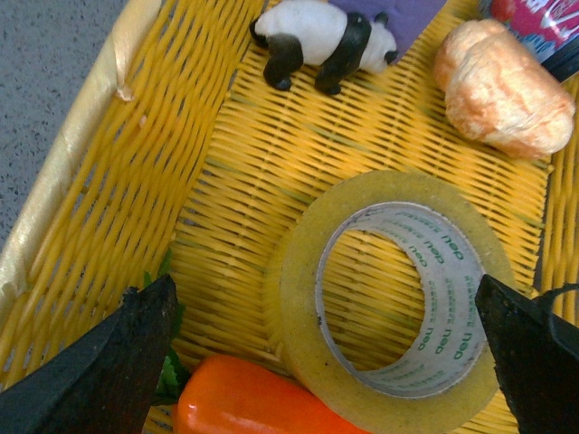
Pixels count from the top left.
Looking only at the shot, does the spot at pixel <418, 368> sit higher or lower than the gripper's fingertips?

Lower

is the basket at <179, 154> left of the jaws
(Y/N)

Y

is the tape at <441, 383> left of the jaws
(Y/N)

N

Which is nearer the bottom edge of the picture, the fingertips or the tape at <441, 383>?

The tape at <441, 383>

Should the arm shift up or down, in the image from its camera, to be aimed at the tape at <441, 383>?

Down

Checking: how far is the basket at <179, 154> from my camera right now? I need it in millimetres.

182mm

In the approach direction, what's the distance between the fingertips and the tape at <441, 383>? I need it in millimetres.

19mm

